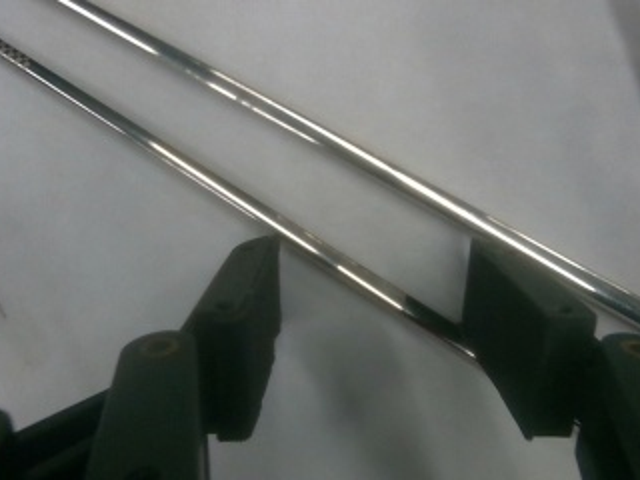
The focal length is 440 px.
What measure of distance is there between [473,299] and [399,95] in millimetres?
53

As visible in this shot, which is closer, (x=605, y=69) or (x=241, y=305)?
(x=241, y=305)

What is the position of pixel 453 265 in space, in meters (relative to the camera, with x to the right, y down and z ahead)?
(0.034, 0.006, 0.110)

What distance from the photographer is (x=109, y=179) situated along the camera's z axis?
0.352 ft

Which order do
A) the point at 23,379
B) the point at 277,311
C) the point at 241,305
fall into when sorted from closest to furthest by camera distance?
the point at 241,305
the point at 277,311
the point at 23,379

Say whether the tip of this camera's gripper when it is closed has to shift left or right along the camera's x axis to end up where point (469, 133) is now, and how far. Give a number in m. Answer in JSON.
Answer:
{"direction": "right", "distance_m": 0.025}

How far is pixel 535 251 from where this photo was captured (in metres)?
0.110

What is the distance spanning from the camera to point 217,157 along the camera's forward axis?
10.8 cm

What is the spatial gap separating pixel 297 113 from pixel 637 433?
0.090m

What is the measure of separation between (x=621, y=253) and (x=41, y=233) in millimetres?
147

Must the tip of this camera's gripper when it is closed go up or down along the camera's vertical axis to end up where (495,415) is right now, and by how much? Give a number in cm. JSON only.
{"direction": "down", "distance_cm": 3.9}

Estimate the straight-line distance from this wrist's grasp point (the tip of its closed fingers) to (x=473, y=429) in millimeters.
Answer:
51

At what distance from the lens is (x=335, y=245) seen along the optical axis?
0.358 feet

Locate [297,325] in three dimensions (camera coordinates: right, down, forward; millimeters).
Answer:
(-6, 21, 110)

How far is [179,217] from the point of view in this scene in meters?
0.108

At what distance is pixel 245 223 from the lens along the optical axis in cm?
10.9

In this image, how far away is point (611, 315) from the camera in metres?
0.111

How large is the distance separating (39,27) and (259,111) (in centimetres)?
5.5

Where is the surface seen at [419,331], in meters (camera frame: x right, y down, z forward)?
(0.025, 0.023, 0.110)

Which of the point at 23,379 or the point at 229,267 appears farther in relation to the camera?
the point at 23,379

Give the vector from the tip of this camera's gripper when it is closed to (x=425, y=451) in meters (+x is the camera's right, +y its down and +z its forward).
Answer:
(0.015, 0.049, 0.000)

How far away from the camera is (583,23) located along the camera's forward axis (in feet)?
0.350

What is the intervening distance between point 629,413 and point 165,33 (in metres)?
0.117

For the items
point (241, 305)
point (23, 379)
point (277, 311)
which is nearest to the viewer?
point (241, 305)

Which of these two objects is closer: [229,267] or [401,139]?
[229,267]

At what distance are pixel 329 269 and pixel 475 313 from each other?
0.037 m

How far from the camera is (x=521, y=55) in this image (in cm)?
10.7
